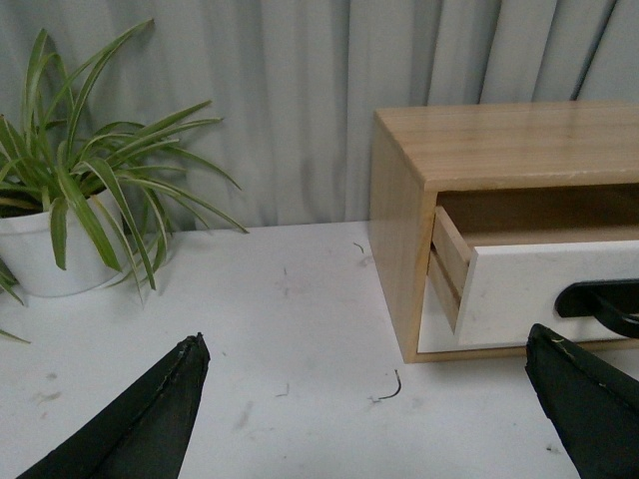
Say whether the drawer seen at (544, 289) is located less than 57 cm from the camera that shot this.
yes
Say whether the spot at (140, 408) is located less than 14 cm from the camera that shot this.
yes
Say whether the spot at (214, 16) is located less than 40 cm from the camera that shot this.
no
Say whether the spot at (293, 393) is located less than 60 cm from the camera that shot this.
yes
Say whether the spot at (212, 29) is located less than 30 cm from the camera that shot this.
no
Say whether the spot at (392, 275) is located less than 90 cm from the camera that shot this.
yes
